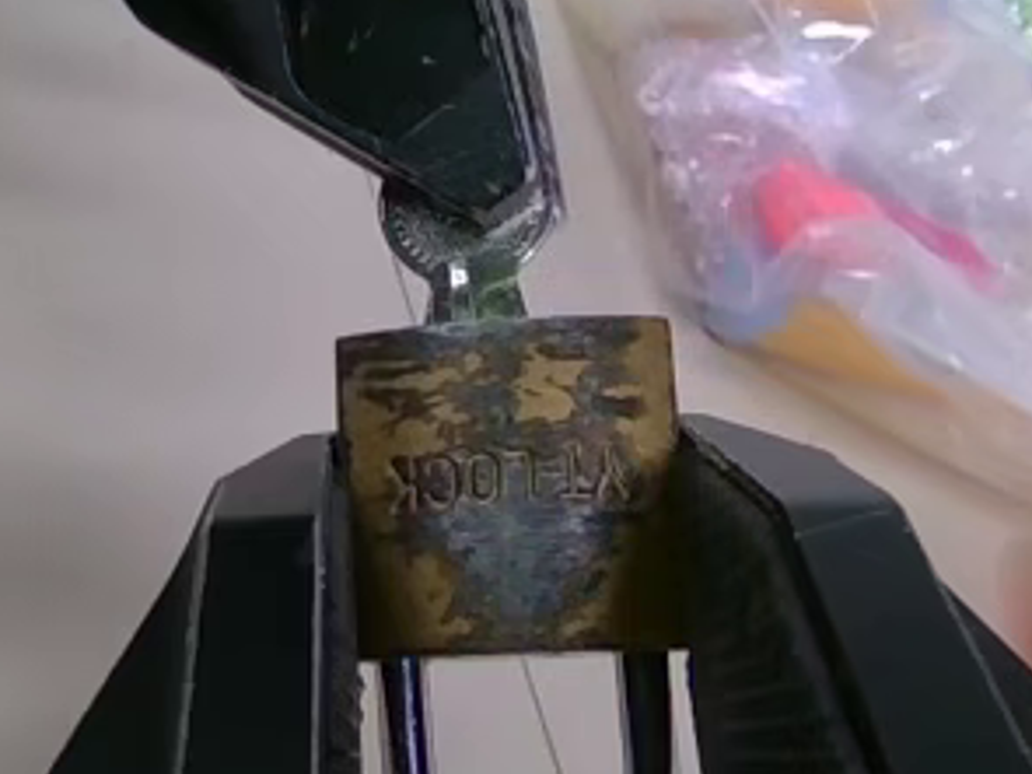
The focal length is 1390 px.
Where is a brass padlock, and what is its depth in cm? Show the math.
Location: (509, 446)
Opposite edges: (505, 324), (514, 649)
Span in the image = √((514 - 505)² + (649 - 324)²) = 325 px
Physical span ≈ 2.3 cm
Distance = focal length · physical span / span in the image = 1390 · 2.3 / 325 = 9.8 cm
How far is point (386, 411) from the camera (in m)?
0.098
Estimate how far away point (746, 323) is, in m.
0.410
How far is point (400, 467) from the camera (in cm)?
9.7
